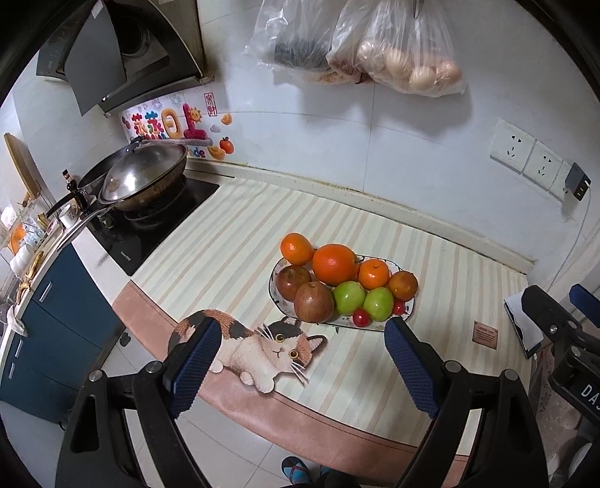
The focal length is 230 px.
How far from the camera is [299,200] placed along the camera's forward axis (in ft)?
2.038

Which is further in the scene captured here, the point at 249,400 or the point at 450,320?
the point at 450,320

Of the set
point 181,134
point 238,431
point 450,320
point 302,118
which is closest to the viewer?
point 450,320

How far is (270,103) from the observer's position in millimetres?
475

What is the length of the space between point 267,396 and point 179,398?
31.0 cm

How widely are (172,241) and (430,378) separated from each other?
0.627 meters

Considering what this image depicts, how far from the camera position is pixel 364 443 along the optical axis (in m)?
0.259

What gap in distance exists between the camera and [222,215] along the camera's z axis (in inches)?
23.66

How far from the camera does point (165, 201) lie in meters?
0.567

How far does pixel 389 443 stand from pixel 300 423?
0.486 ft

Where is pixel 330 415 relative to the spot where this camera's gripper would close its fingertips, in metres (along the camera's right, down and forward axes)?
(0.046, 0.217, 0.166)

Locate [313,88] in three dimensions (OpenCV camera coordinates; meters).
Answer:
(0.026, -0.361, 0.404)

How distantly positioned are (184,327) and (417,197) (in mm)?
589

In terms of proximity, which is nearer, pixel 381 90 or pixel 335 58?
pixel 335 58

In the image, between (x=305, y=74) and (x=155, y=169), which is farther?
(x=155, y=169)

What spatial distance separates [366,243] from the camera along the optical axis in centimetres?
51.3

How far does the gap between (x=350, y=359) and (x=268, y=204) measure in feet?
1.459

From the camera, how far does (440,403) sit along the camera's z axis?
57mm

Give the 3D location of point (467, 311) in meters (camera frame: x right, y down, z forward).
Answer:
(0.349, 0.120, 0.384)

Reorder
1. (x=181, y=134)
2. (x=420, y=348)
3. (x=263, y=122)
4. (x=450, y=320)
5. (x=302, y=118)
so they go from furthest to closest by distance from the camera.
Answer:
(x=181, y=134) → (x=263, y=122) → (x=302, y=118) → (x=450, y=320) → (x=420, y=348)

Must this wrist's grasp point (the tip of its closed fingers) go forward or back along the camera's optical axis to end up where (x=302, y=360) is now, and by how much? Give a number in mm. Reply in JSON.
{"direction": "forward", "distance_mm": 228}

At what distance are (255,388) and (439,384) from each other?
0.340 meters

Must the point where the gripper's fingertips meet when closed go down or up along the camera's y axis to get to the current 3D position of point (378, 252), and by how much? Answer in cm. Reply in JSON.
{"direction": "up", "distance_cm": 3.9}

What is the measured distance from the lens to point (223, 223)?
580mm

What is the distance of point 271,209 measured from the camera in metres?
0.601

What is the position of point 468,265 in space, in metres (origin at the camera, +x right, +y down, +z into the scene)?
(0.405, 0.027, 0.454)

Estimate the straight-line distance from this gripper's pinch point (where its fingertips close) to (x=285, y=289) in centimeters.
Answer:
26.0
